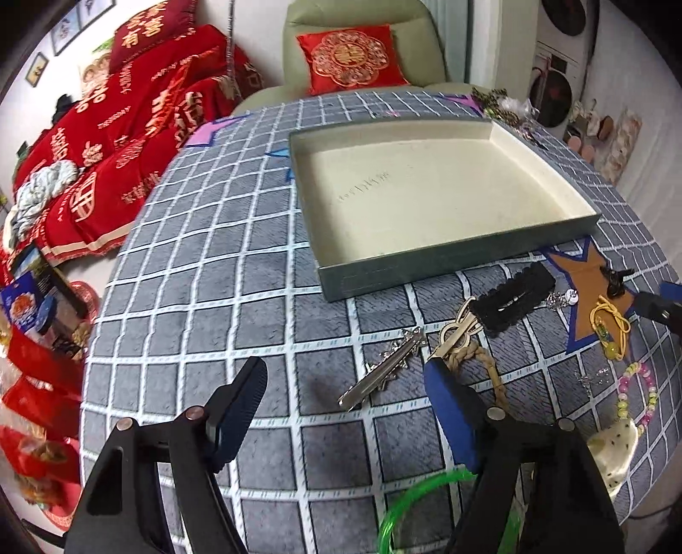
Q: Compute the depth of the spot at pixel <459, 163> in camera coordinates.
A: Depth: 252 millimeters.
Q: I want to know how far the spot at pixel <401, 430> is from the camera.
A: It's about 123 millimeters away.
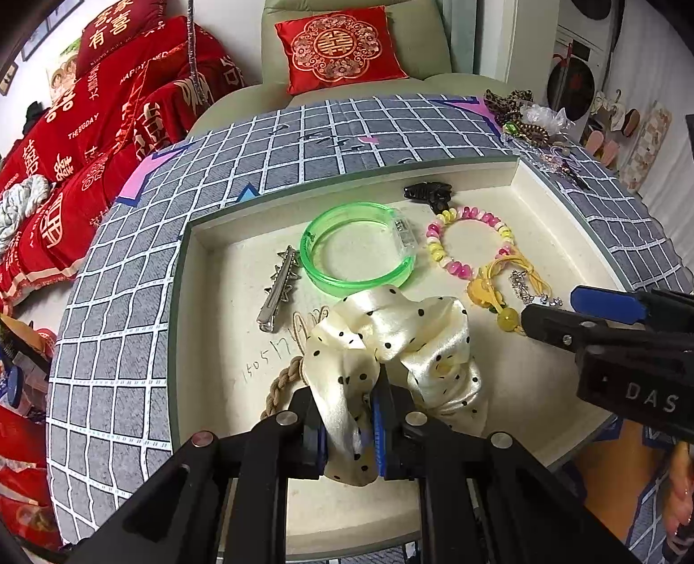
Q: Compute the depth of the spot at pixel <438, 235> in camera coordinates.
A: Depth: 184 millimeters.
Q: I want to know how far the spot at pixel <119, 347> is from the camera.
A: It's about 164 millimeters away.
